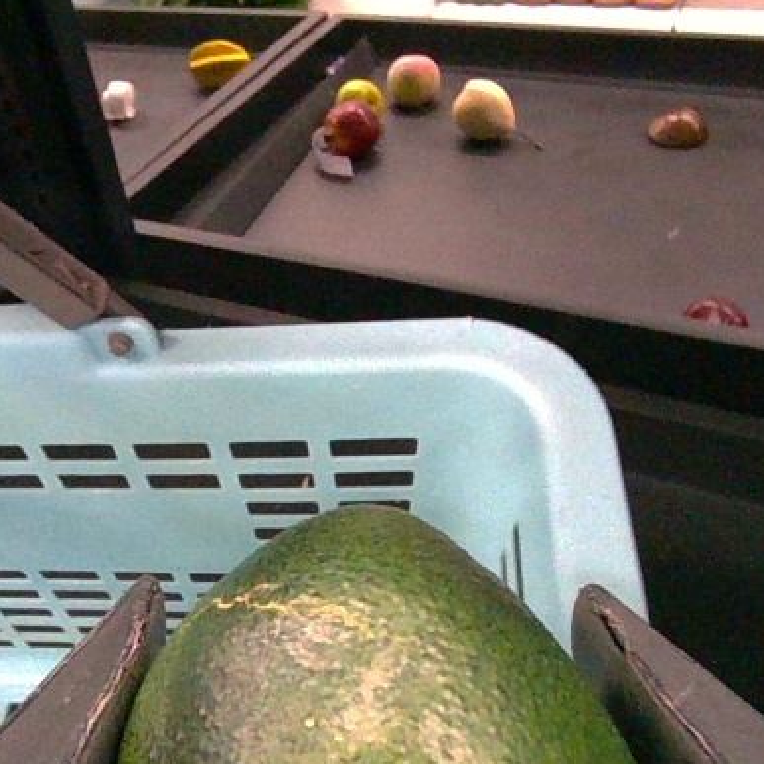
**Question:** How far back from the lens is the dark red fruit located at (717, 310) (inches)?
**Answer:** About 29.3in.

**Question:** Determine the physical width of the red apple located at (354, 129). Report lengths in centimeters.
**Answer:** It's about 8.2cm across.

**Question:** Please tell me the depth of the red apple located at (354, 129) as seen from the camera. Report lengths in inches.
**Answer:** 42.5in.

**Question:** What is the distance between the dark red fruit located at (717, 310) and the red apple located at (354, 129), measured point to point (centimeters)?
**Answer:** It comes to 55.7cm.

